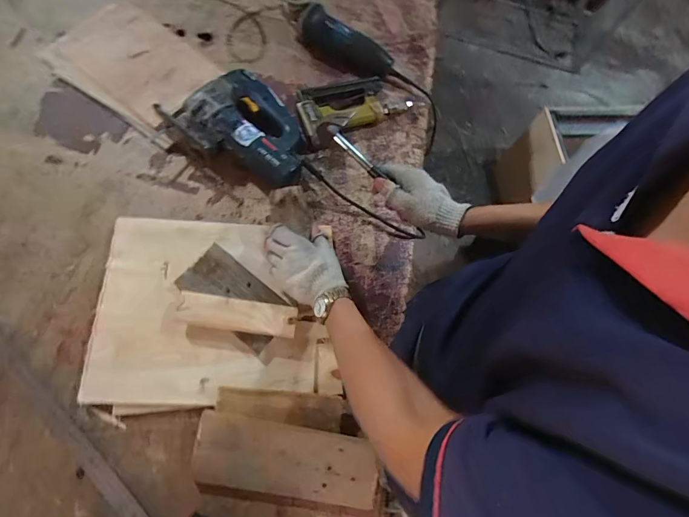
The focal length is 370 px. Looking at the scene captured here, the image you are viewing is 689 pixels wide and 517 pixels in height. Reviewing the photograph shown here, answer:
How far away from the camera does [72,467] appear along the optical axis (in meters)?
0.519

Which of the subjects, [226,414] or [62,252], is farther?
[62,252]

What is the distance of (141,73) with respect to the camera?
2.302ft

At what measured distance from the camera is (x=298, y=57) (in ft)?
2.488

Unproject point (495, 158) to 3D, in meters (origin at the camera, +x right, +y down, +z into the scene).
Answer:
(0.612, -0.406, 1.506)

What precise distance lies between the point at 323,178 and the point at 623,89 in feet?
5.952

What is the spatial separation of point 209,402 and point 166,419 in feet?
0.215

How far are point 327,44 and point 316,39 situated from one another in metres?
0.022

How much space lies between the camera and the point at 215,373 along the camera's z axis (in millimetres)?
564

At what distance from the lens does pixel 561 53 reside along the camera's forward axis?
5.363 feet

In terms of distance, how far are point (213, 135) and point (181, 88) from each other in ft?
0.598

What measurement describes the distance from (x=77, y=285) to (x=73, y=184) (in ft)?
0.614

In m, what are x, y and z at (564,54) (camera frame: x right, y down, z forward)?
(0.968, -0.899, 1.635)

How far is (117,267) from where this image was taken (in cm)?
59.3

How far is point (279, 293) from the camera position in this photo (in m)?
0.586

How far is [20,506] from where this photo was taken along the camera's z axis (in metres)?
0.505

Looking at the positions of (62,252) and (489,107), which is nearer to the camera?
(62,252)

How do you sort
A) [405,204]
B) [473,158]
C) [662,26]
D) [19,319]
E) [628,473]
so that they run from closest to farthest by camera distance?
[628,473]
[405,204]
[19,319]
[473,158]
[662,26]

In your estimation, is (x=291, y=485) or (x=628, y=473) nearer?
(x=628, y=473)

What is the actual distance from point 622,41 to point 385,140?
167.6cm

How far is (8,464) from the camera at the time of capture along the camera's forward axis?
51.5cm

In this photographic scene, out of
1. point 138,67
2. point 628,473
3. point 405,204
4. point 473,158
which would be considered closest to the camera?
point 628,473

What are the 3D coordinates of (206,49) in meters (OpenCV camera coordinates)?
(-0.275, -0.416, 0.742)
